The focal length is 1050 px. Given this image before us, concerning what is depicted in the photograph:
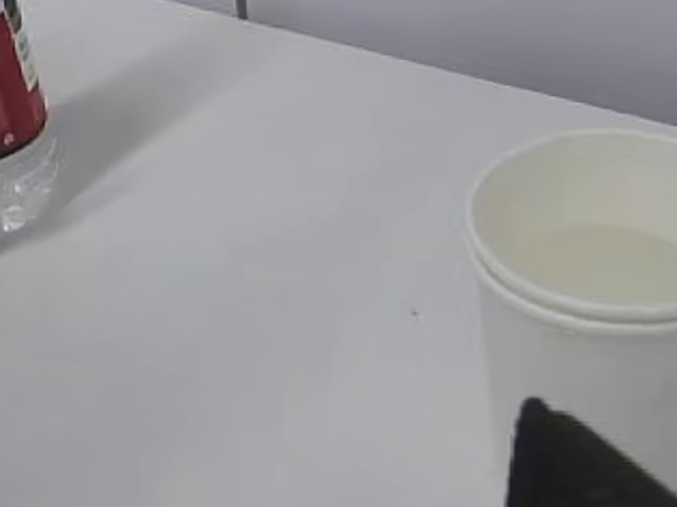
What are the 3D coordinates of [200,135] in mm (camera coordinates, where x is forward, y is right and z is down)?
(480, -64, -54)

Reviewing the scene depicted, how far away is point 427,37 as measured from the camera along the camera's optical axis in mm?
543

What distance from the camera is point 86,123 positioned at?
19.59 inches

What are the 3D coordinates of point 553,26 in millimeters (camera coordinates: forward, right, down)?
(501, 99, -105)

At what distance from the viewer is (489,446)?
0.32 metres

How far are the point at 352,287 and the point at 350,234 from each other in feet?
0.11

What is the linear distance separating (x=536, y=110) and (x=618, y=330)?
0.24 meters

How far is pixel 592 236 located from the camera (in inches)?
11.36

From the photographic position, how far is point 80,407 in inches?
13.54

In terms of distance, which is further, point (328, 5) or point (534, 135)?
point (328, 5)

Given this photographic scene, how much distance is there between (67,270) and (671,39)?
0.28m

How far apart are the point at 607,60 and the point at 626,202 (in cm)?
22.6

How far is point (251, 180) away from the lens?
446mm

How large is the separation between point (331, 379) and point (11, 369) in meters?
0.11

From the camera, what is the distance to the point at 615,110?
1.666 ft

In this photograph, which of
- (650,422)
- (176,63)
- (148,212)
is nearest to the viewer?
(650,422)

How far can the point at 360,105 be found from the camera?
489mm

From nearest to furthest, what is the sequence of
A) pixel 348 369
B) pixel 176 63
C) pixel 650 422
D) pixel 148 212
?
pixel 650 422 < pixel 348 369 < pixel 148 212 < pixel 176 63

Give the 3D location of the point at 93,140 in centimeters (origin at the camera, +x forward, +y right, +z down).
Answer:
(48.4, -11.5, -5.3)

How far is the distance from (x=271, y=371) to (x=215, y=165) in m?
0.14

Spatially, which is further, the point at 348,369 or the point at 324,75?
the point at 324,75

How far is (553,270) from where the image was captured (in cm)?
27.9

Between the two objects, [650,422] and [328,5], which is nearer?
[650,422]
